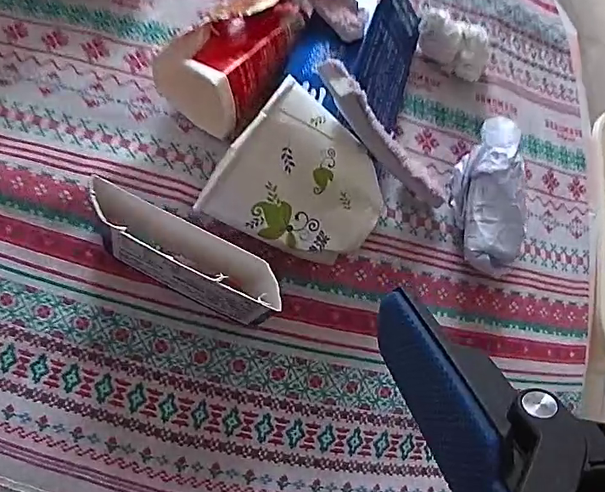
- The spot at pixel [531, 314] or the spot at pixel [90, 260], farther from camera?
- The spot at pixel [531, 314]
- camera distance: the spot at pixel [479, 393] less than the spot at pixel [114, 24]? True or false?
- True
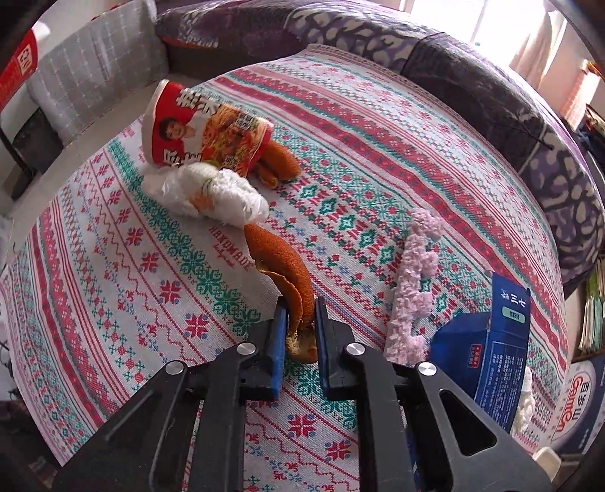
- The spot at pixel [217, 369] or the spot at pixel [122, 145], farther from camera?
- The spot at pixel [122, 145]
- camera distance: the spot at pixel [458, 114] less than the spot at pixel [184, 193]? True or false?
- False
